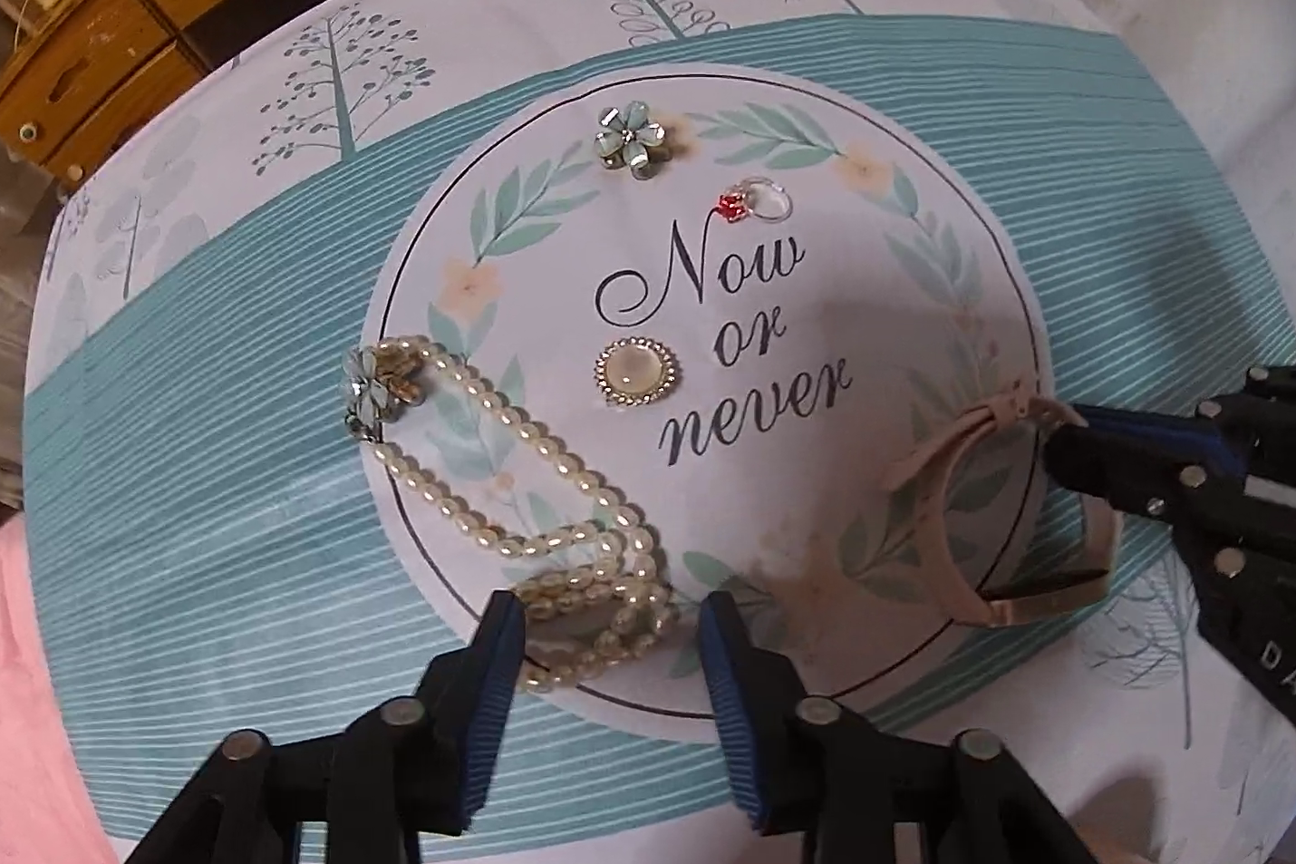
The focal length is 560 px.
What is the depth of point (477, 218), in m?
0.156
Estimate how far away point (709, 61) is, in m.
0.160
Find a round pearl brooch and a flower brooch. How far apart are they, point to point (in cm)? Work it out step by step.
Round pearl brooch: at (637, 371), depth ≈ 14.2 cm
Flower brooch: at (633, 140), depth ≈ 14.3 cm
Difference in the image plane ≈ 6.9 cm
Depth difference = 14.3 − 14.2 = 0.1 cm
Straight-line distance = √(difference in the image plane² + depth difference²) = √(6.9² + 0.1²) = 6.9 cm
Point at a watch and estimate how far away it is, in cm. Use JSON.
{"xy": [934, 509], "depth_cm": 11.5}
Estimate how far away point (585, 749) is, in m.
0.128
